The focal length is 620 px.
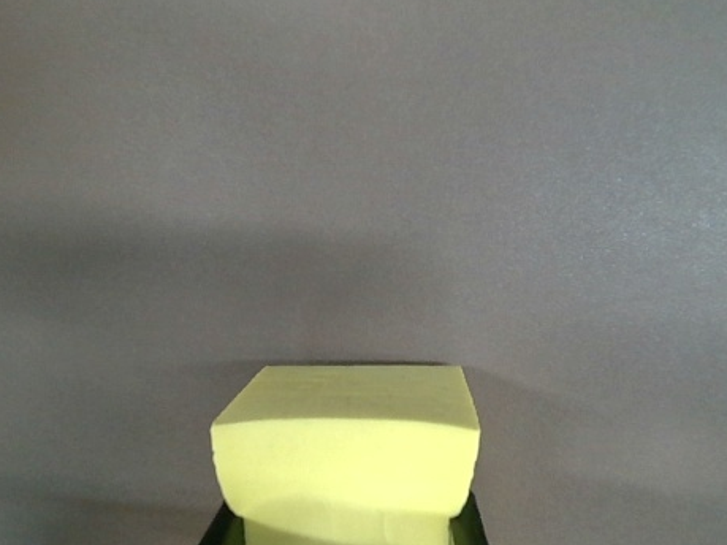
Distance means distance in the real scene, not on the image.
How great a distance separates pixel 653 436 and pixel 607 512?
30 millimetres

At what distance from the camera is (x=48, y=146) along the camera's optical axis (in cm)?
21.5

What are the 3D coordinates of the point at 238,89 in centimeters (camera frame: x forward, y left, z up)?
(20.6, 4.1, 6.0)

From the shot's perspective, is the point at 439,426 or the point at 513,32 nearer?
the point at 439,426

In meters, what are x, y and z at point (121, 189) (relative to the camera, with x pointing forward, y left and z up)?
(0.212, 0.082, 0.028)

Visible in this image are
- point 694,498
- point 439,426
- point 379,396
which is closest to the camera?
point 439,426

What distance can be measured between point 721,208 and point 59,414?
234mm

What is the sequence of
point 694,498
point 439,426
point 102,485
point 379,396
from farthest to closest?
1. point 102,485
2. point 694,498
3. point 379,396
4. point 439,426

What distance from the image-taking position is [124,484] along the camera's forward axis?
0.216 meters

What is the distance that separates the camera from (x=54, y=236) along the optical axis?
21.6 cm

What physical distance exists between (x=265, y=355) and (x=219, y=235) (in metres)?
0.043

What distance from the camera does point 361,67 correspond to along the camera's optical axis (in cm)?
20.1

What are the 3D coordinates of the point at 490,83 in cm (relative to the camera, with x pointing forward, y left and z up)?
(19.7, -4.1, 6.0)

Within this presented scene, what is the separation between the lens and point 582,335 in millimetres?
196

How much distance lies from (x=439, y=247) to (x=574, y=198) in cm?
4.6

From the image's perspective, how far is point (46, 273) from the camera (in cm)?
21.7

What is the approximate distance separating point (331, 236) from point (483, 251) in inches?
1.98

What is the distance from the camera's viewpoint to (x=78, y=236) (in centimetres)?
21.5

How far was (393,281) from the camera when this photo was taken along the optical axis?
0.666 feet

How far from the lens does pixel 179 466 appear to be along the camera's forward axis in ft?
0.701

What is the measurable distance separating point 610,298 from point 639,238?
0.021 m

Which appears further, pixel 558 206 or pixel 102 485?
pixel 102 485
